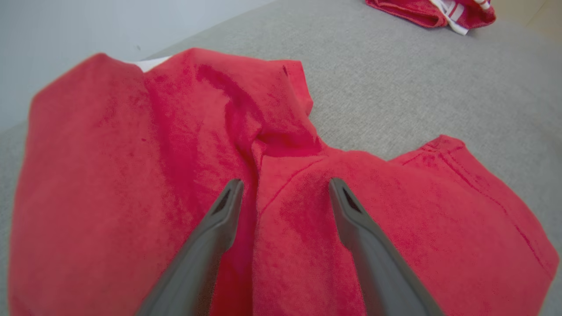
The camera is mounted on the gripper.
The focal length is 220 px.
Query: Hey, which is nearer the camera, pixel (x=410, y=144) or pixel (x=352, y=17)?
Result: Pixel (x=410, y=144) is closest.
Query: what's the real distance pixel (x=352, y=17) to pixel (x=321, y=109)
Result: They're about 22 cm apart.
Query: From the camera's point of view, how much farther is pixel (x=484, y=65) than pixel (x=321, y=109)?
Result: It's 6 cm farther away.
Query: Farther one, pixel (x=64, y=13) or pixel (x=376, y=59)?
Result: Pixel (x=64, y=13), by depth.
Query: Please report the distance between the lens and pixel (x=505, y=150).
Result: 17 cm from the camera.
